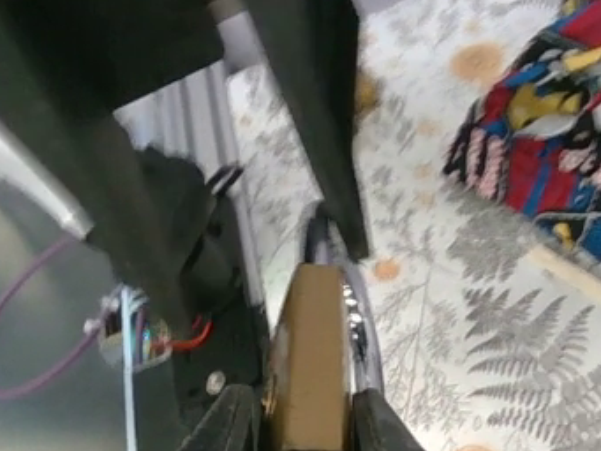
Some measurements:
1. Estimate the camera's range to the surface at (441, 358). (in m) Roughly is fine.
0.52 metres
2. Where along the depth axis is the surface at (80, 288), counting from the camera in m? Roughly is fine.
0.70 metres
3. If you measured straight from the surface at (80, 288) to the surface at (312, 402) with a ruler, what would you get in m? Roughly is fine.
0.62 metres
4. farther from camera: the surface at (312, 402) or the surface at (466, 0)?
the surface at (466, 0)
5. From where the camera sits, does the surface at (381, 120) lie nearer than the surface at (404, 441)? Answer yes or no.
no
